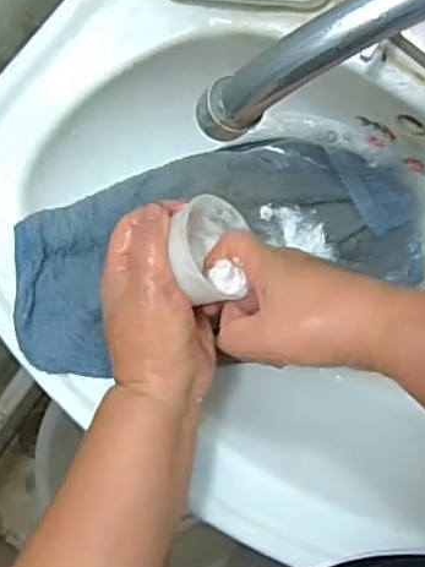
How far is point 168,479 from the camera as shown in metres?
0.377

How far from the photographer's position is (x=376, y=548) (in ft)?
1.499

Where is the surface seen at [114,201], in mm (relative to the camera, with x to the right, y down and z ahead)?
(-69, -60, 503)

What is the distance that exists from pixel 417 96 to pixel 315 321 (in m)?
0.179

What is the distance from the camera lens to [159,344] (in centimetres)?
38.4

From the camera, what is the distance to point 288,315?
0.364 meters

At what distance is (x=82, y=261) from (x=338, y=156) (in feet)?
0.662

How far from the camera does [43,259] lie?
47.2 cm

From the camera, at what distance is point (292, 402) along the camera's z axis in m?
0.509

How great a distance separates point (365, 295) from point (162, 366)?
11.5 cm

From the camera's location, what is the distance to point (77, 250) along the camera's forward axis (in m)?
0.488

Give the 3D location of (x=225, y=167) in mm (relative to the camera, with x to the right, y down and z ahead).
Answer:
(11, -88, 514)

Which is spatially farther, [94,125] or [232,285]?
[94,125]

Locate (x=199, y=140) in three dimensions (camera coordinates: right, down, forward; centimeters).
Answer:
(-1.0, -11.1, 52.6)

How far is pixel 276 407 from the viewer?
0.506 m

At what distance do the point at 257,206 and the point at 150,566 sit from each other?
0.846ft

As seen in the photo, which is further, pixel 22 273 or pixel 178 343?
pixel 22 273

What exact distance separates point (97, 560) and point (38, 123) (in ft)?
0.901

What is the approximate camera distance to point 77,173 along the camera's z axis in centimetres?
50.2

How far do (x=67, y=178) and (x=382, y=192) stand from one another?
230mm
